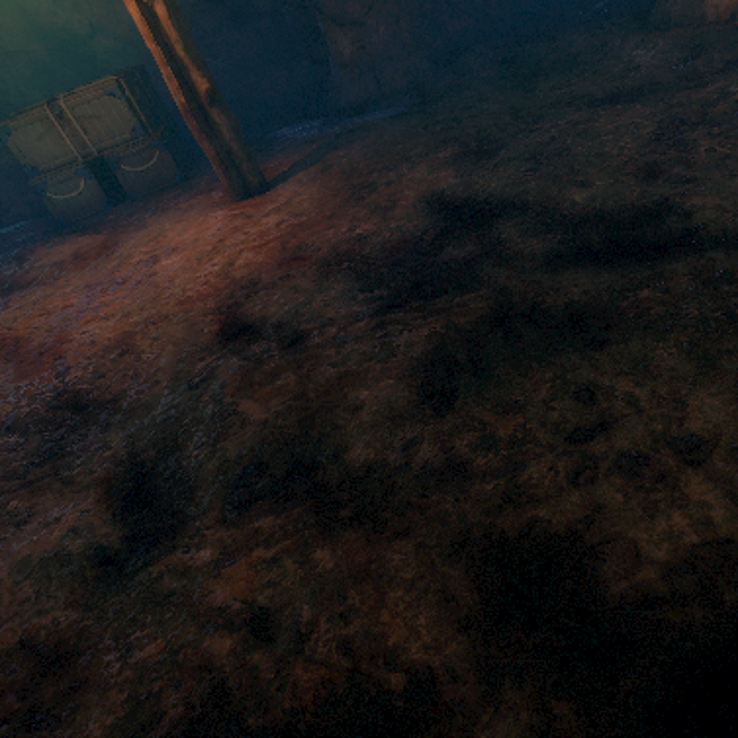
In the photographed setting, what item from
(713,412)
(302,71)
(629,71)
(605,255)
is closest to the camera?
(713,412)

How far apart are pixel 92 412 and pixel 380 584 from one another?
350 cm

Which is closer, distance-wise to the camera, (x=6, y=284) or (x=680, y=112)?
(x=680, y=112)

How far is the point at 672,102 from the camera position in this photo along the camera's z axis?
601 centimetres

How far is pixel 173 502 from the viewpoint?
12.9 feet

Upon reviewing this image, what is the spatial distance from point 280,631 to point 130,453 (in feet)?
7.27

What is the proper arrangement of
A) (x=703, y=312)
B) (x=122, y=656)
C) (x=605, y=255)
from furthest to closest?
1. (x=605, y=255)
2. (x=703, y=312)
3. (x=122, y=656)

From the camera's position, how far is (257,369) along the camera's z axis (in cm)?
471

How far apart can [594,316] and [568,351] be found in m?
0.37

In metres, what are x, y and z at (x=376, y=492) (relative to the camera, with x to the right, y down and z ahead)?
(0.06, 0.64, 3.23)

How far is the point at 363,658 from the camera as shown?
252cm

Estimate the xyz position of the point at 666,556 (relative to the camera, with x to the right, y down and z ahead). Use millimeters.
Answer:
(1152, 729, 2241)

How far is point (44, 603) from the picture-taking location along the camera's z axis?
359 centimetres

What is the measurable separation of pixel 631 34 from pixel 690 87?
112 inches

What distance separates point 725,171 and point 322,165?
5.75m

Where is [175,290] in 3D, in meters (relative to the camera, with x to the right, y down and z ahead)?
(-1.92, -0.79, 6.91)

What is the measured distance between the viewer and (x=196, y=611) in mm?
3090

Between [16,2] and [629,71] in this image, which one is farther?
[16,2]

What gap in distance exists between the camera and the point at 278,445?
3.90 metres

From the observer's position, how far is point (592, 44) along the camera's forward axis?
907 cm

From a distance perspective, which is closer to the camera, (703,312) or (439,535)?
(439,535)

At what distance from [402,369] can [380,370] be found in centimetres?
15

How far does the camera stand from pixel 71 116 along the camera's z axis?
10.8m
